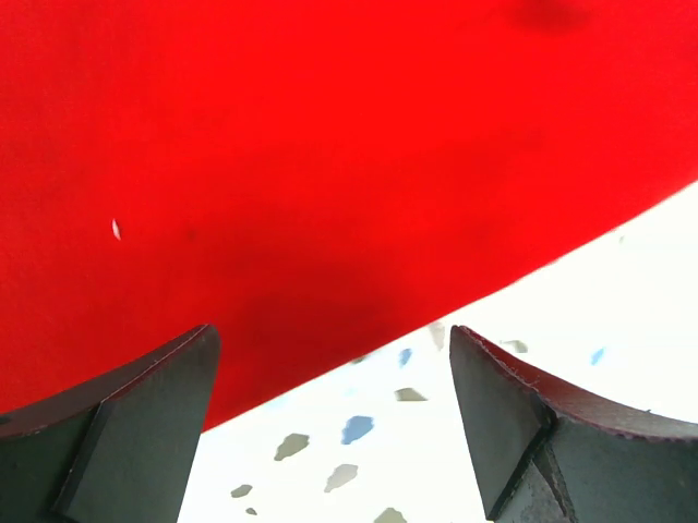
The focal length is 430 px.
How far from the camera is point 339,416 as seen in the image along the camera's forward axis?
204 millimetres

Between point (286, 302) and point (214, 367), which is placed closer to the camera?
point (214, 367)

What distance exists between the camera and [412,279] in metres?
0.197

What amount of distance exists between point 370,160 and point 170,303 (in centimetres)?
10.4

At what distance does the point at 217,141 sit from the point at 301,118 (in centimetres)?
3.5

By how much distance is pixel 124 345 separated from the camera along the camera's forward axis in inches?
6.94

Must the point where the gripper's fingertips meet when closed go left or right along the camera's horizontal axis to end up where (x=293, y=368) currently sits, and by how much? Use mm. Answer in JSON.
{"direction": "left", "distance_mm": 20}

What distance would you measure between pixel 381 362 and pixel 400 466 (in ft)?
0.192

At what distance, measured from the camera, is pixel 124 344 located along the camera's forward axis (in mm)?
176

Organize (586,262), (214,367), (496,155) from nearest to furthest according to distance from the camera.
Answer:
(214,367)
(496,155)
(586,262)

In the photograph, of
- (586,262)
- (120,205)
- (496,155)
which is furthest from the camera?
(586,262)

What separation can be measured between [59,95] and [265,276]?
10.3cm

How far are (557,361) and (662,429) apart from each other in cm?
17.6

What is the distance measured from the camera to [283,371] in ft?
0.630

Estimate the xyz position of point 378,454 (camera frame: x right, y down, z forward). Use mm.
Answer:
(11, 95, 212)

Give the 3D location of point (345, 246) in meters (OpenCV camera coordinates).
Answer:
(-0.005, -0.008, 0.187)

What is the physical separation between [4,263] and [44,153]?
4.6 cm

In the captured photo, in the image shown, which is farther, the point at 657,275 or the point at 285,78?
the point at 657,275

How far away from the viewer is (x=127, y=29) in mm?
159

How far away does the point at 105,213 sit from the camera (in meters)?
0.167

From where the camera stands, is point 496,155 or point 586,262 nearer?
point 496,155

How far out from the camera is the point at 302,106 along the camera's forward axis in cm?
17.5

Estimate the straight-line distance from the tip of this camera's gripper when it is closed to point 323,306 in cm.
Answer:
4.3

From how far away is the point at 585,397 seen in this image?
8.5cm

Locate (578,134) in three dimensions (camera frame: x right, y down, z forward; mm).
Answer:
(106, -62, 201)

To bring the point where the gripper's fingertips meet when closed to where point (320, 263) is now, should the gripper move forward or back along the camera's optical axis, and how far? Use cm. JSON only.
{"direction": "forward", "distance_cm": 3.8}

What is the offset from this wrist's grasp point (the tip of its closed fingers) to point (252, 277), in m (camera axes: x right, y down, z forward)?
(-0.036, -0.019, 0.034)
